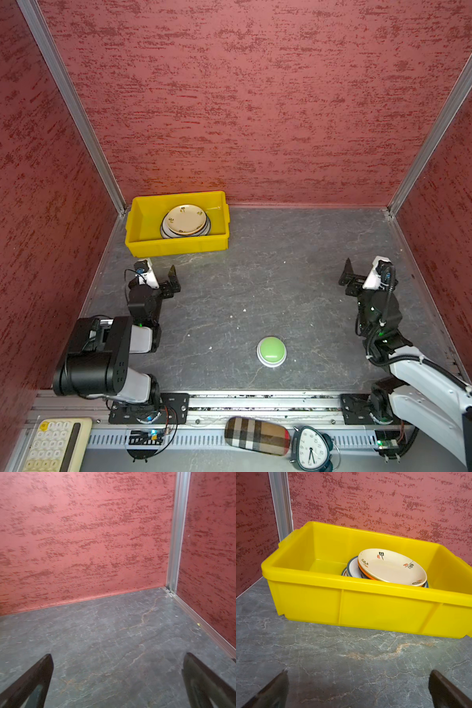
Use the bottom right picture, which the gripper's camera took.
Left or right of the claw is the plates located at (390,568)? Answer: right
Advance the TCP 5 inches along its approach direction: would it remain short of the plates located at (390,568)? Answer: yes
